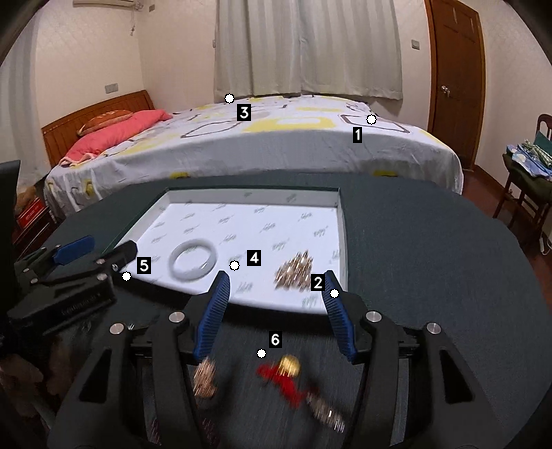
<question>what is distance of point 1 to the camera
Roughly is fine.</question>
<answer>65 cm</answer>
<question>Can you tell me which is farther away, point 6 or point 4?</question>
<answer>Point 4</answer>
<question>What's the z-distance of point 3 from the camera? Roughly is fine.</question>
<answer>166 cm</answer>
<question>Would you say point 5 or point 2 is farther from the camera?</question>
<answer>Point 5</answer>
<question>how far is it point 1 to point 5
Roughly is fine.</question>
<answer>81 cm</answer>
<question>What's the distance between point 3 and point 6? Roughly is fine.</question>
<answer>198 cm</answer>
